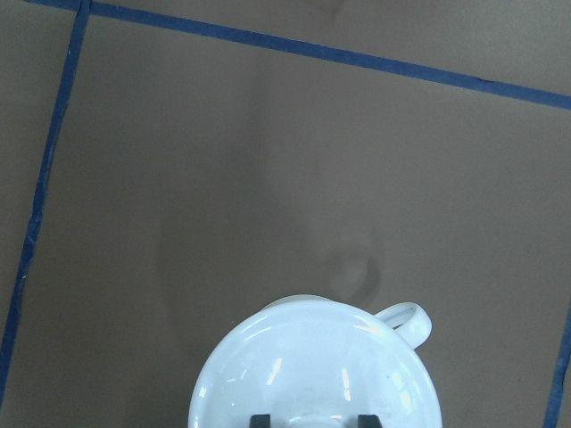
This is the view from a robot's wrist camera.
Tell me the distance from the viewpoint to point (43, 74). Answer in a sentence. It's 31.2 centimeters away.
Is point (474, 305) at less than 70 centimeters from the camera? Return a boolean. True
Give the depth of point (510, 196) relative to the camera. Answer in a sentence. It's roughly 29.8 centimeters from the lens.
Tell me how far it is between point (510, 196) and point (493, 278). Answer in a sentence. That's roughly 6.0 centimeters.
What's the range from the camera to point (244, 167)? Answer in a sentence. I'd say 30.6 centimeters.
